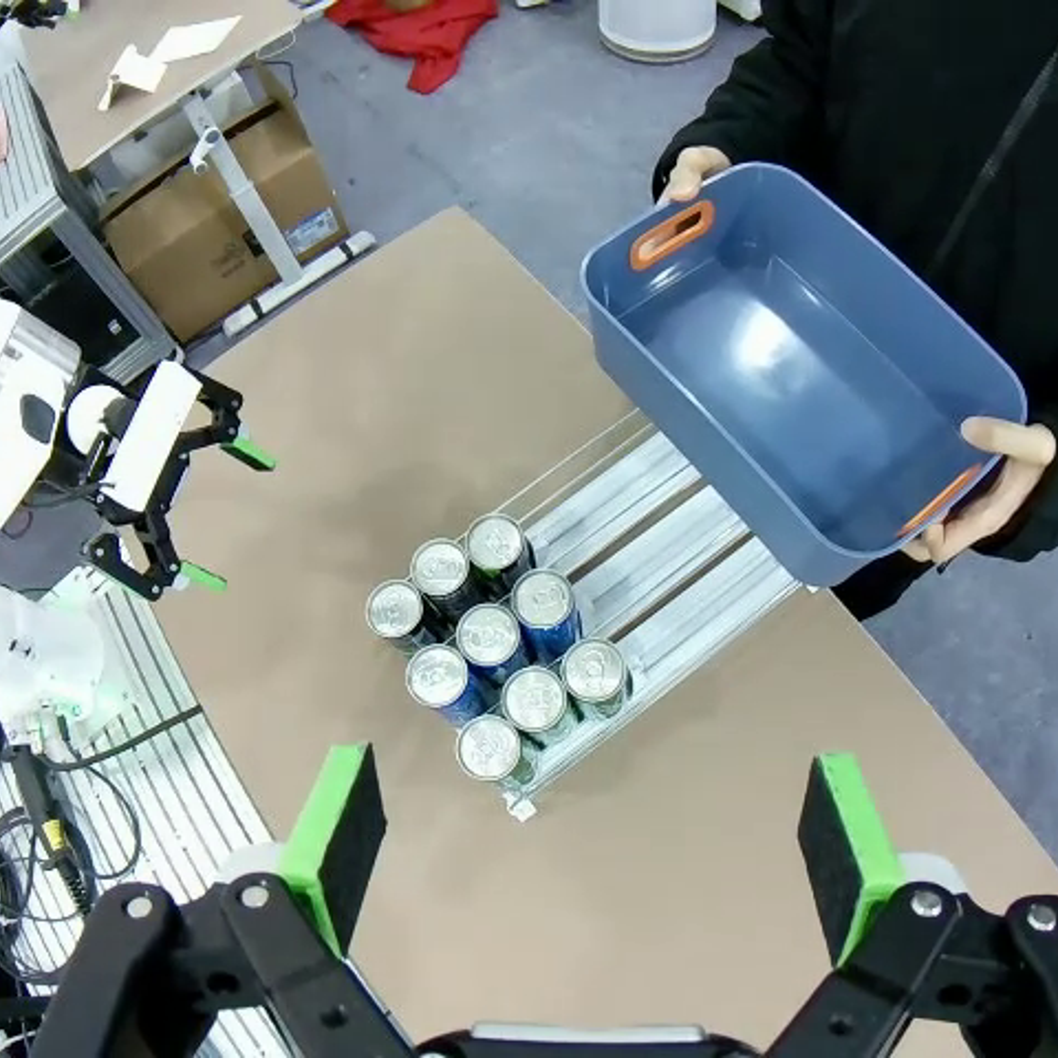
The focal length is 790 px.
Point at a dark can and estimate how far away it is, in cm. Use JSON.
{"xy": [543, 600], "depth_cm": 64.5}
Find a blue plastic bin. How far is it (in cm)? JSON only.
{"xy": [779, 342], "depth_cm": 59.9}
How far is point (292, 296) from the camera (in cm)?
206.0
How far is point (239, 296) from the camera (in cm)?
203.2
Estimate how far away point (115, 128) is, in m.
1.277
